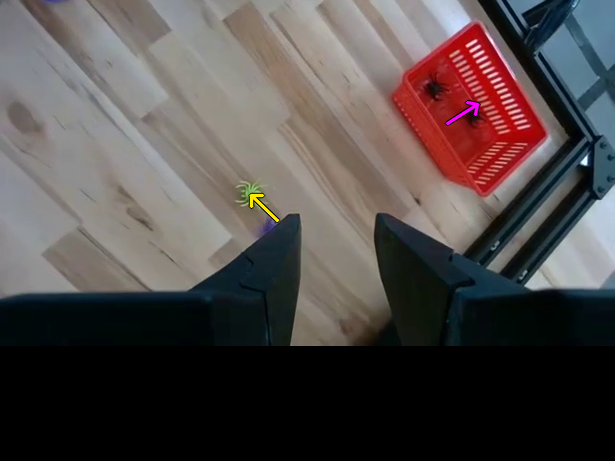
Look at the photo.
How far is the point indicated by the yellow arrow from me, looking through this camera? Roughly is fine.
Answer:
The depth is 32 centimeters.
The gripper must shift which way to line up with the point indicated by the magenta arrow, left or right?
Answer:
Right, as far as I can tell.
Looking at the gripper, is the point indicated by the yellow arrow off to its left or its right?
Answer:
Hmm, left.
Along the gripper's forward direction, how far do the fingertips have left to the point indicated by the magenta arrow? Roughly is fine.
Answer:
29 centimeters in the pointing direction.
